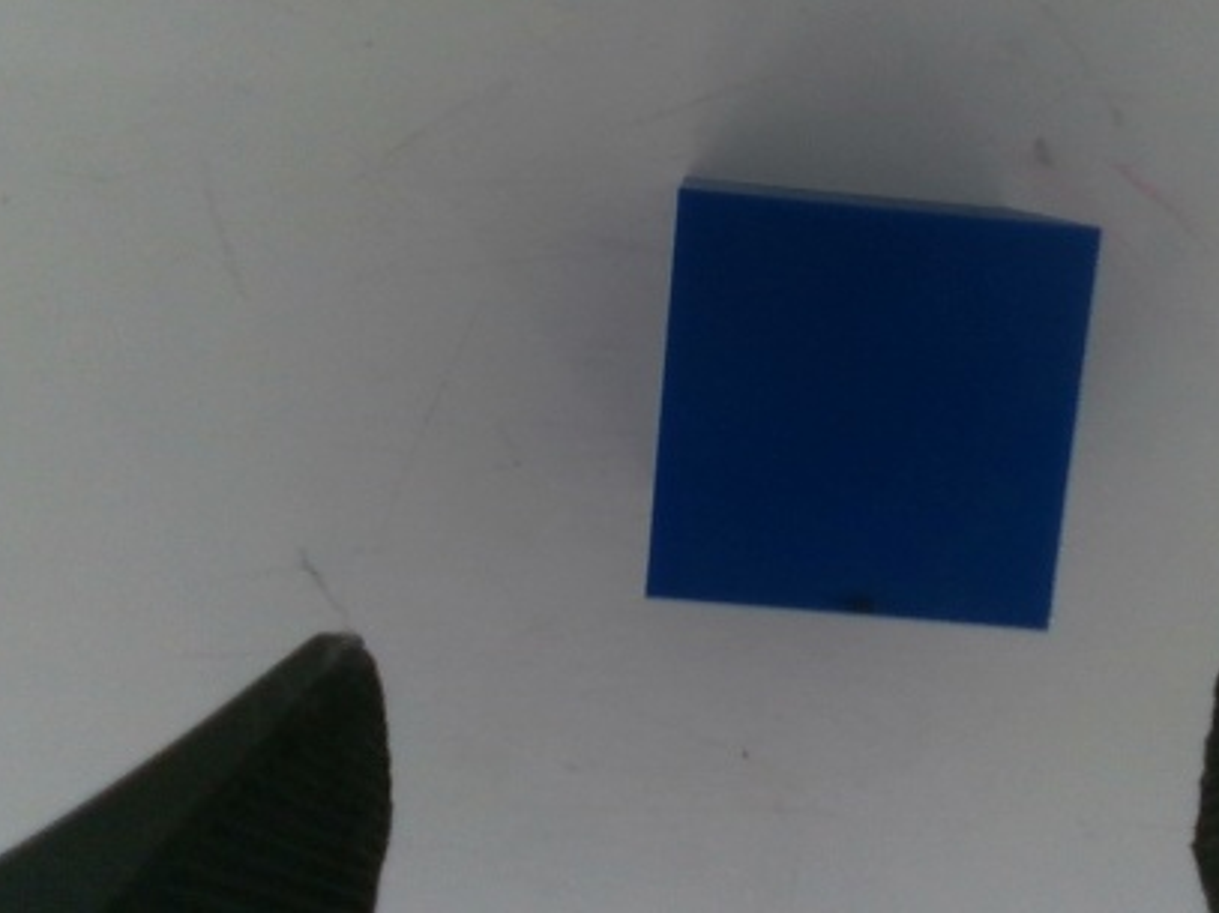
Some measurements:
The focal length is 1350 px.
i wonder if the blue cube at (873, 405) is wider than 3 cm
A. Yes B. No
A
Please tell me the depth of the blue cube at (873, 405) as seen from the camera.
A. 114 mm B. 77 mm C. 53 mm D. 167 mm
D
